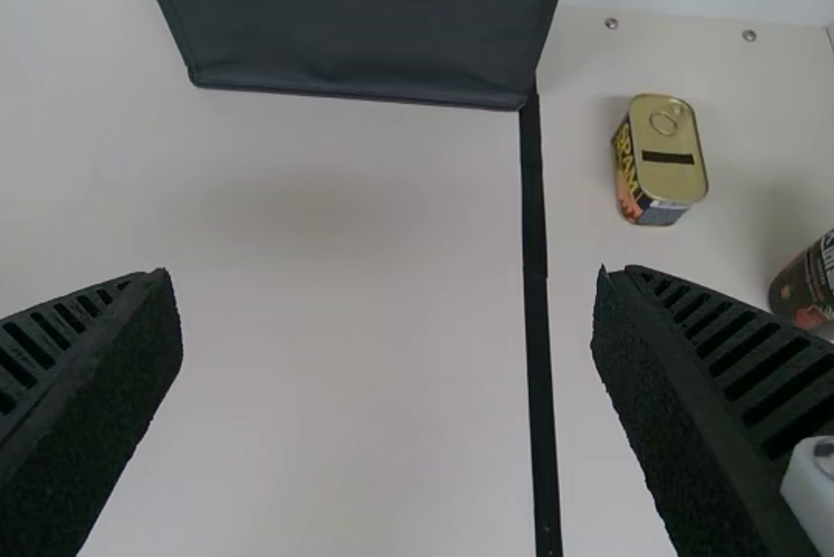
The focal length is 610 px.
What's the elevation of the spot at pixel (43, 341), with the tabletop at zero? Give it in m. 0.345
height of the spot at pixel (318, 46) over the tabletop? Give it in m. 0.056
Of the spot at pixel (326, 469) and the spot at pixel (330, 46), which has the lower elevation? spot at pixel (326, 469)
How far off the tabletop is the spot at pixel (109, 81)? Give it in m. 0.000
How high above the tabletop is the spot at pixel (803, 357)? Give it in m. 0.358
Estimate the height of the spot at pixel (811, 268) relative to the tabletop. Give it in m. 0.056
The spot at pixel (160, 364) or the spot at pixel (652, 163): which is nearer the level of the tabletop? spot at pixel (652, 163)
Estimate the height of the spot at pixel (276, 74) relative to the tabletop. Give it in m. 0.017
